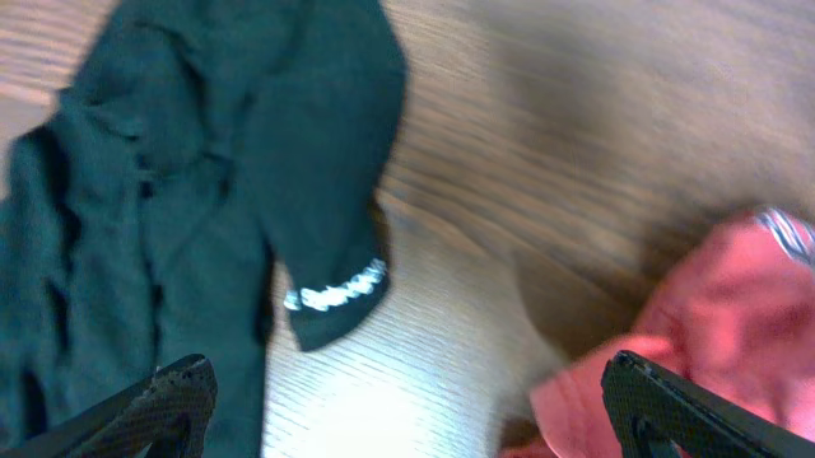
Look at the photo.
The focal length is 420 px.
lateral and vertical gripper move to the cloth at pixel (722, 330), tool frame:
Right 14 cm, down 5 cm.
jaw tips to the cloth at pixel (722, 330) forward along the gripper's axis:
8 cm.
